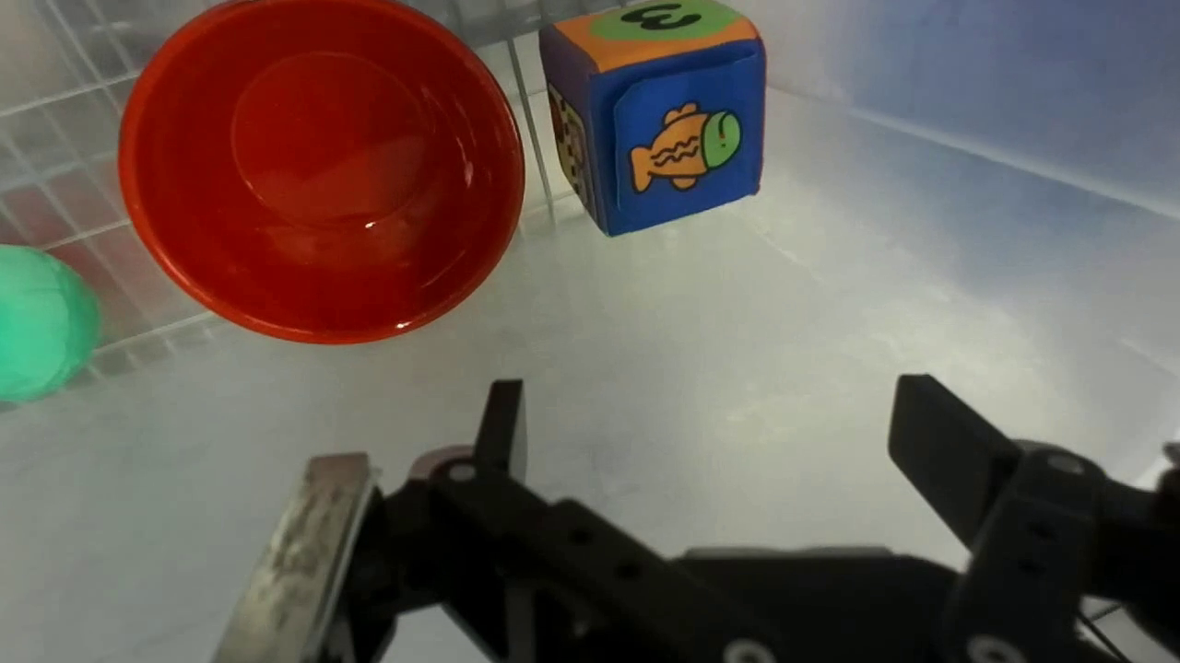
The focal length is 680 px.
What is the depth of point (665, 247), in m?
0.42
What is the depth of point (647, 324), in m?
0.44
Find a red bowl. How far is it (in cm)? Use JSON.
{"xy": [323, 175], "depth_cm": 32.9}
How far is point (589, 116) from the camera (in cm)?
26.3
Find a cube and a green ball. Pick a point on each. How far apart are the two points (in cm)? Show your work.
Cube: at (682, 137), depth ≈ 27.2 cm
Green ball: at (41, 322), depth ≈ 28.9 cm
Gap across the image ≈ 28.1 cm
Depth gap = 28.9 - 27.2 = 1.7 cm
Straight-line distance = √(gap across the image² + depth gap²) = √(28.1² + 1.7²) = 28.2 cm
